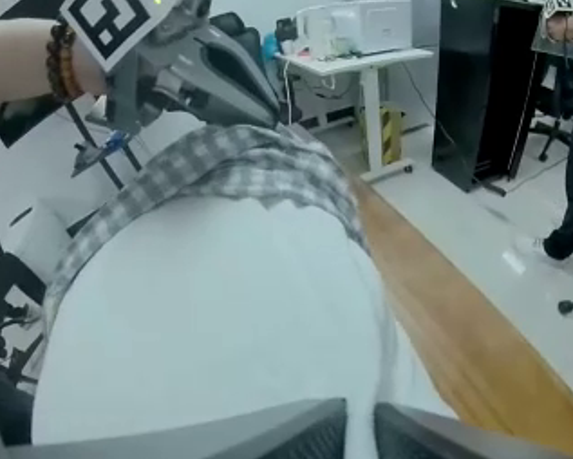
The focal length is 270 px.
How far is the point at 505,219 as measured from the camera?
1.158 metres

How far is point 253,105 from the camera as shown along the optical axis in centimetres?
25.5

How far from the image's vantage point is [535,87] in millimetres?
1040

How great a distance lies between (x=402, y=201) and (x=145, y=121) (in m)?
1.450

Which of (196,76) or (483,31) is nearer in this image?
(196,76)

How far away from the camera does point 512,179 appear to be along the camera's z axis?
134.7 centimetres

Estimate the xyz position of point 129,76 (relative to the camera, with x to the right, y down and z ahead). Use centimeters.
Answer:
(-12.4, -11.5, 19.9)

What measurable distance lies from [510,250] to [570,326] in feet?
1.481

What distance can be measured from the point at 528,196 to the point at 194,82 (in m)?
1.763

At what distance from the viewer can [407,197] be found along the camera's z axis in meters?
1.475

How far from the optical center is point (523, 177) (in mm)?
1338

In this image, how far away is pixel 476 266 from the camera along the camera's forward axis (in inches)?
40.63

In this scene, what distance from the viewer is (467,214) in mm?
1262

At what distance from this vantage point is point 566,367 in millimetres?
584

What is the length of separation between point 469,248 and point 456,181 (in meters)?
0.513

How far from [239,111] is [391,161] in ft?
5.322

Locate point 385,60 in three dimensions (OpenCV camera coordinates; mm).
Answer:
(414, -791, 1136)

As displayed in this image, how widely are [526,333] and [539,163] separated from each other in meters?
1.371

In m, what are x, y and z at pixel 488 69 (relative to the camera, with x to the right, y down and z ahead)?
(0.863, -0.770, 0.968)
